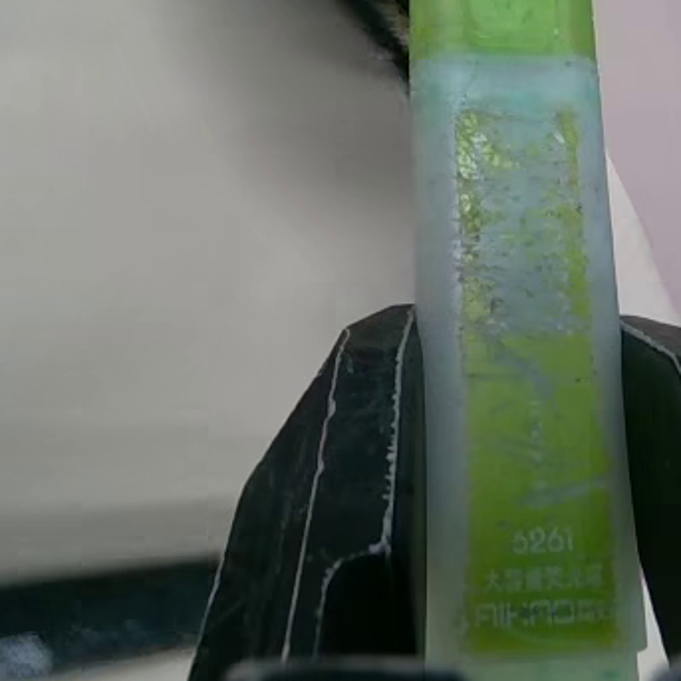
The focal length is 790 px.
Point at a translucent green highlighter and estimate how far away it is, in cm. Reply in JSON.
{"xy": [535, 598], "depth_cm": 8.1}
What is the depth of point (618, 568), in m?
0.082
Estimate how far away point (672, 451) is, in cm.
7.4
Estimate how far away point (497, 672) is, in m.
0.080
